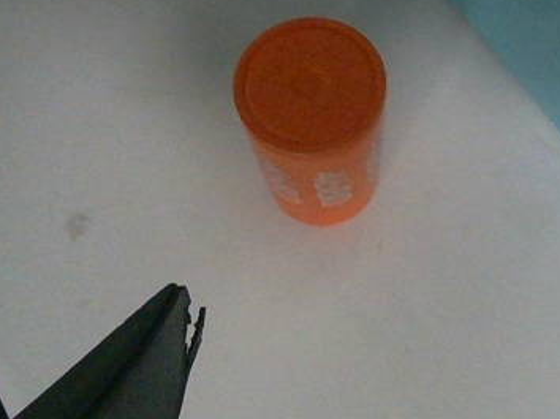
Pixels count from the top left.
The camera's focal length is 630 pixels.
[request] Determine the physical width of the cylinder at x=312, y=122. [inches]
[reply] 1.6 in
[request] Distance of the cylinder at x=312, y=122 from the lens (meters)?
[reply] 0.182 m
